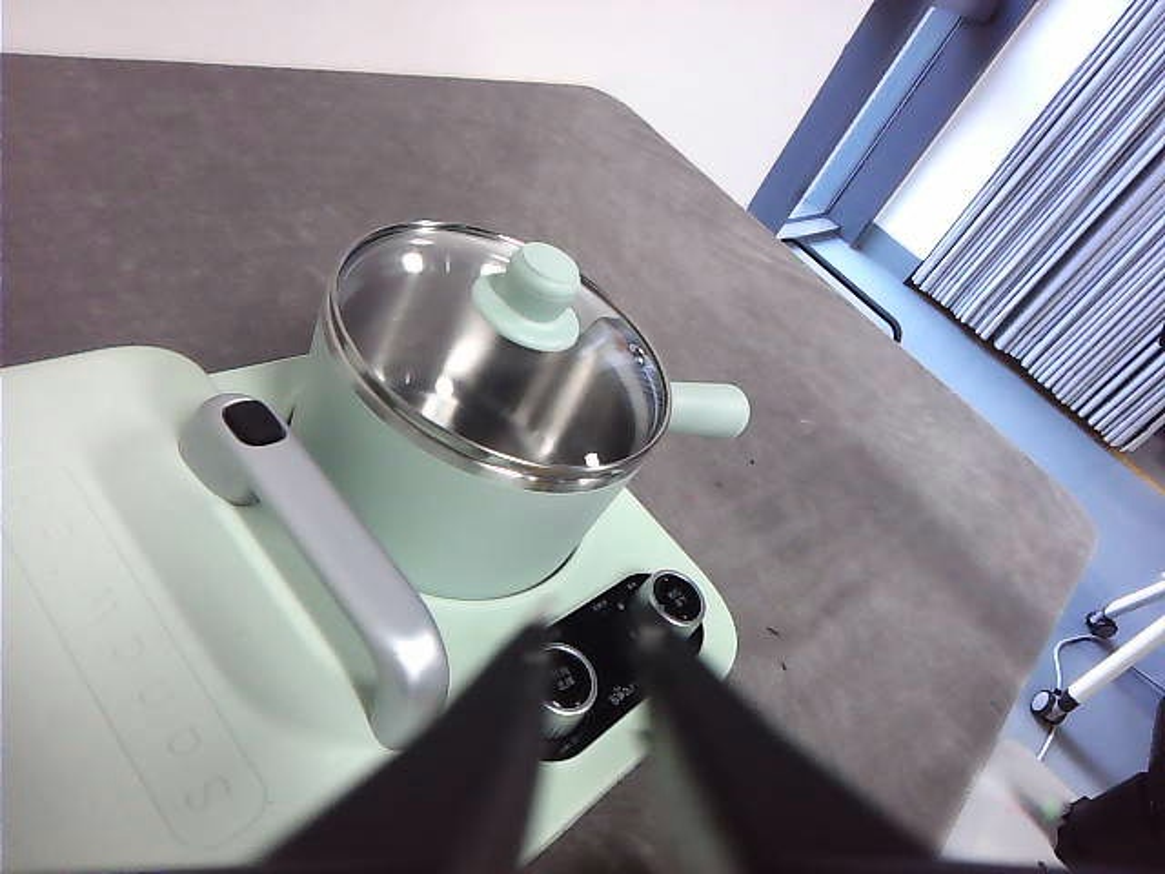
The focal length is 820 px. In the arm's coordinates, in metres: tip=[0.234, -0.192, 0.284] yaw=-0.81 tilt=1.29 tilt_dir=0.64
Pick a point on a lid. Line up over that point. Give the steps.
Lid: at (492, 357)
Spot straight below the gripper: below the image
Gap right in the image ~ -0.009 m
Gap up in the image ~ 0.208 m
Image right, in the arm's axes = (cos(yaw), sin(yaw)) = (cos(-0.81), sin(-0.81)) = (0.689, -0.724)
Image up, in the arm's axes = (-sin(yaw), cos(yaw)) = (0.724, 0.689)
Move = gap right * image right + gap up * image up = -0.009 * (0.689, -0.724) + 0.208 * (0.724, 0.689) = (0.144, 0.150) m
Goal = tip + move = (0.234, -0.192) + (0.144, 0.150) = (0.378, -0.042) m
Length of the move = sqrt(0.144**2 + 0.150**2) = 0.208 m
Lined up before the move (within 0.02 m)? 0.208 >= 0.02, so no
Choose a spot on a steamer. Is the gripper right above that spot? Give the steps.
Steamer: at (455, 510)
Spot straight below the gripper: below the image
Gap right in the image ~ -0.007 m
Gap up in the image ~ 0.158 m
Image right, in the arm's axes = (cos(yaw), sin(yaw)) = (cos(-0.81), sin(-0.81)) = (0.689, -0.724)
Image up, in the arm's axes = (-sin(yaw), cos(yaw)) = (0.724, 0.689)
Move = gap right * image right + gap up * image up = -0.007 * (0.689, -0.724) + 0.158 * (0.724, 0.689) = (0.110, 0.114) m
Goal = tip + move = (0.234, -0.192) + (0.110, 0.114) = (0.344, -0.078) m
Length of the move = sqrt(0.110**2 + 0.114**2) = 0.158 m
Lined up (within 0.02 m)? 0.158 >= 0.02, so no
